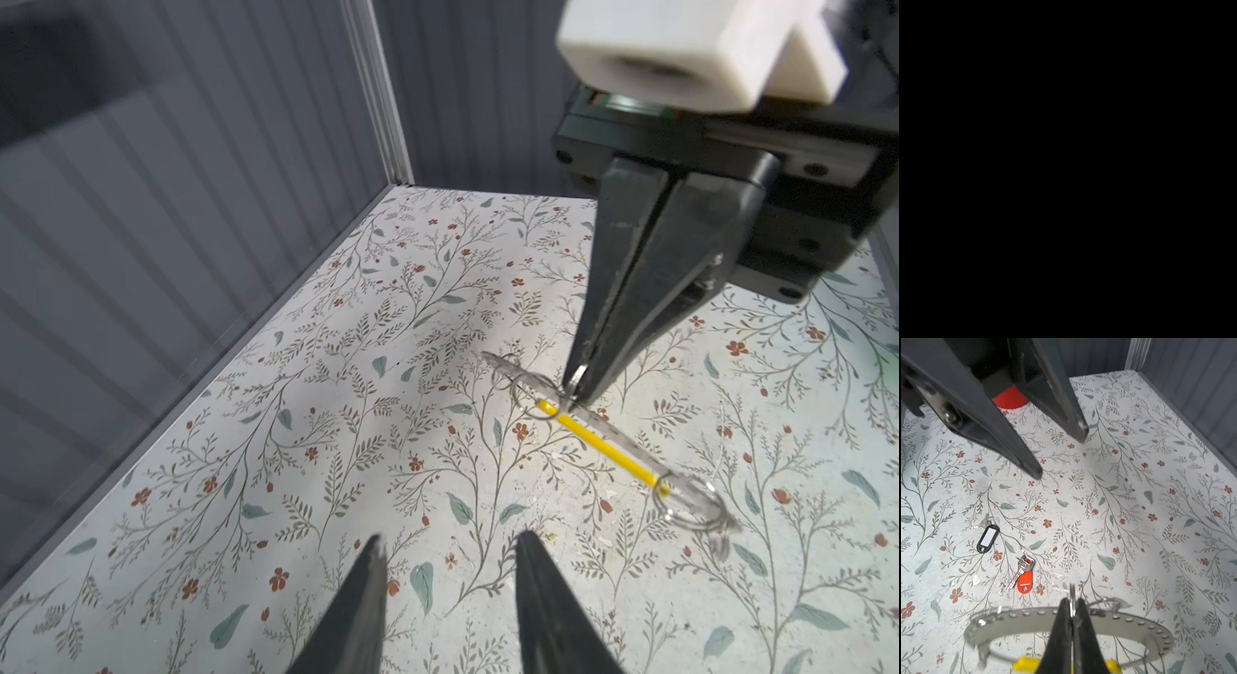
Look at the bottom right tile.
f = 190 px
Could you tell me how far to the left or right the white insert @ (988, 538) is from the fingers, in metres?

For the white insert @ (988, 538): 0.14 metres to the left.

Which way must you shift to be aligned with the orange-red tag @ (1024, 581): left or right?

That's left.

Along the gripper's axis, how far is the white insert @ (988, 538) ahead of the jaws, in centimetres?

20 centimetres or so.

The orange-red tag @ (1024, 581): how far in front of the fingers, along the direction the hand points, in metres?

0.15 metres.

